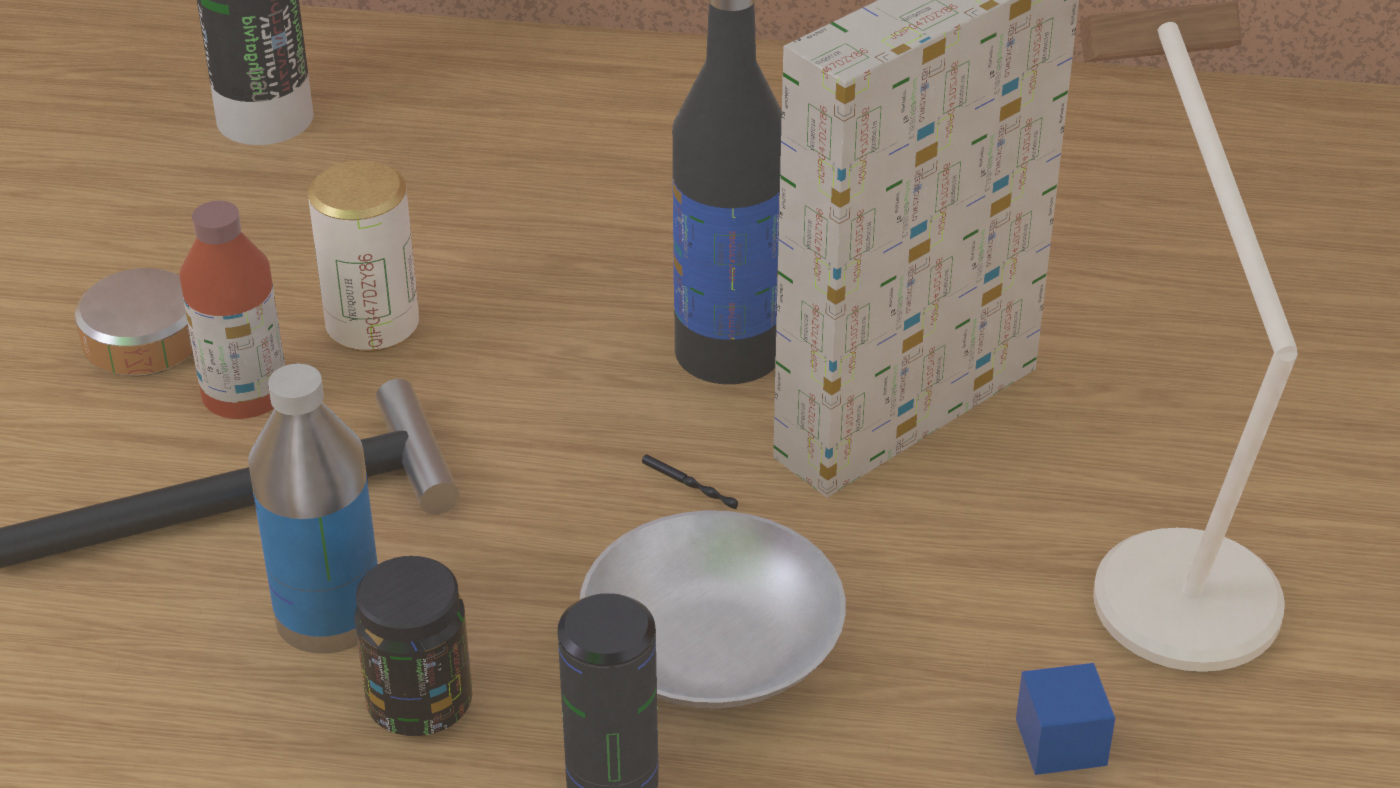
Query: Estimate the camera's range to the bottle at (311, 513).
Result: ~1.38 metres
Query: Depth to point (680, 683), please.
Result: ~1.43 metres
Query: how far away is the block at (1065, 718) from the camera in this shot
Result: ~1.36 metres
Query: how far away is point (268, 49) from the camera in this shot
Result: ~1.81 metres
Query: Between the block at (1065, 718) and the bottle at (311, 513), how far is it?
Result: ~0.45 metres
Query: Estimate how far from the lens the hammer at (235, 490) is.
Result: ~1.54 metres
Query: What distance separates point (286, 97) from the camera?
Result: ~1.85 metres
